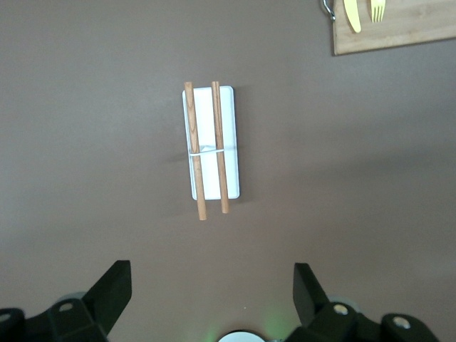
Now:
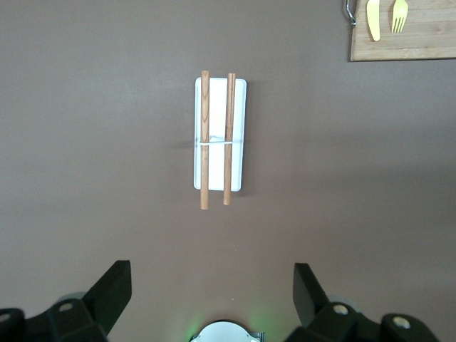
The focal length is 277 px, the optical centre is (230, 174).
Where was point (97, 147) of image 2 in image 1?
[94, 169]
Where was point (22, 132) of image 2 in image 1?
[20, 162]
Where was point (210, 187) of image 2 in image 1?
[207, 197]
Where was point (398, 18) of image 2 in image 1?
[377, 6]
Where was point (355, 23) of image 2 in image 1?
[334, 17]
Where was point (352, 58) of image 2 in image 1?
[336, 52]
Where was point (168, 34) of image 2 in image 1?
[150, 51]
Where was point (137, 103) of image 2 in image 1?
[127, 122]
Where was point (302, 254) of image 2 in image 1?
[309, 256]
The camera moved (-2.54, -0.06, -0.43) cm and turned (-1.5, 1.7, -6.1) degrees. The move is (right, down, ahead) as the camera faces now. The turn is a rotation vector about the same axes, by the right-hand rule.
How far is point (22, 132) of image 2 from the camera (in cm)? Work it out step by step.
In image 1: (20, 162)
Lens distortion: small
Without the rotation = (20, 162) rotated by (1.5, -1.7, 6.1) degrees = (9, 131)
Shift in x = 9 − 22 = -13 px
Pixels from centre = 9 − 230 = -221 px
Depth = (focal length × move right − pixels from centre × move ahead) ÷ shift = (277 × (-2.54) − (-221) × (-0.43)) ÷ (-13) = (-703.58 − 95.03) ÷ (-13) = -798.61 ÷ (-13) = 61.4 cm
